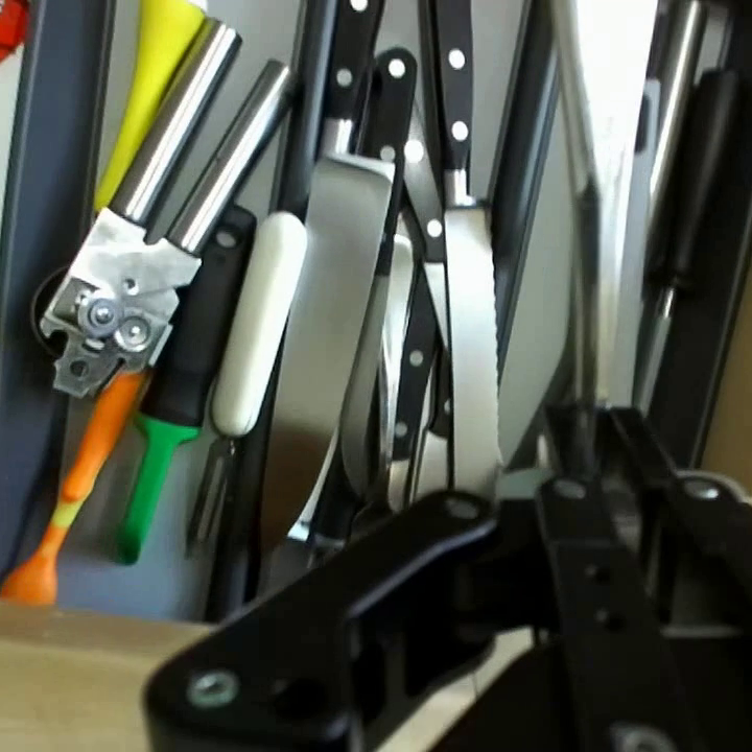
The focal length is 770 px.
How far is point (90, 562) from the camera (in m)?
0.40
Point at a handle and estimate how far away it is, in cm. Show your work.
Location: (263, 108)
Opposite edges: (181, 248), (287, 67)
Size in the image = sqrt((287 - 181)**2 + (248 - 67)**2) = 210 px
True size ~ 9.9 cm
Distance = focal length * true size / size in the image = 770 * 9.9 / 210 = 36.3 cm
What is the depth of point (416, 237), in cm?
38.8
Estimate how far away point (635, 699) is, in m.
0.07
